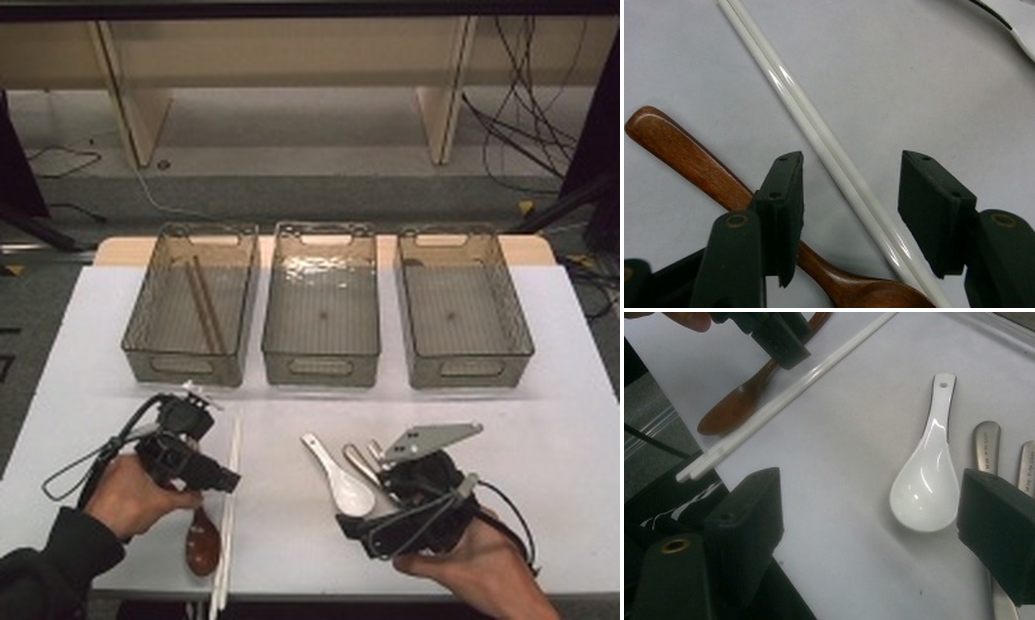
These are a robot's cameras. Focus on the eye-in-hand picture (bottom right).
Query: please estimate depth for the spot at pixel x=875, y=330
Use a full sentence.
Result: The picture puts the spot at pixel x=875, y=330 at a depth of 10.3in.
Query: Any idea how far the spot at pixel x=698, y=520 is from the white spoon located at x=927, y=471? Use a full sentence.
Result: The vector from the spot at pixel x=698, y=520 to the white spoon located at x=927, y=471 has a length of 8.9in.
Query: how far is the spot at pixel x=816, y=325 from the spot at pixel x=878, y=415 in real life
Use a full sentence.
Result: A straight line from the spot at pixel x=878, y=415 to the spot at pixel x=816, y=325 would be 5.0in long.
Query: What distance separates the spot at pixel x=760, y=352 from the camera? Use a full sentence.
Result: The camera depth at the spot at pixel x=760, y=352 is 11.3in.
